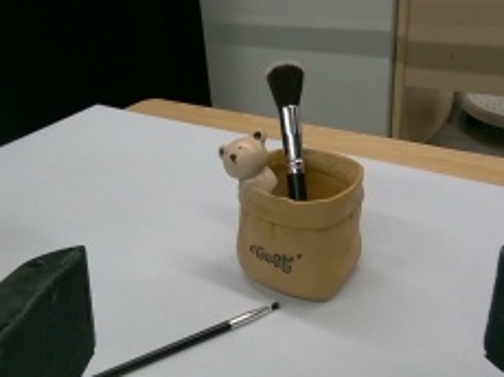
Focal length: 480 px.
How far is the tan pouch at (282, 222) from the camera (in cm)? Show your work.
True span ≈ 7.4 cm
Opposite edges: (240, 221), (358, 226)
Apparent span = √((358 − 240)² + (226 − 221)²) = 118 px
Distance = focal length × true span / apparent span = 480 × 7.4 / 118 = 30.1 cm
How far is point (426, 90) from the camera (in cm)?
166.5
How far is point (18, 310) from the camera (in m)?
0.07
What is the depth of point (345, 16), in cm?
143.9
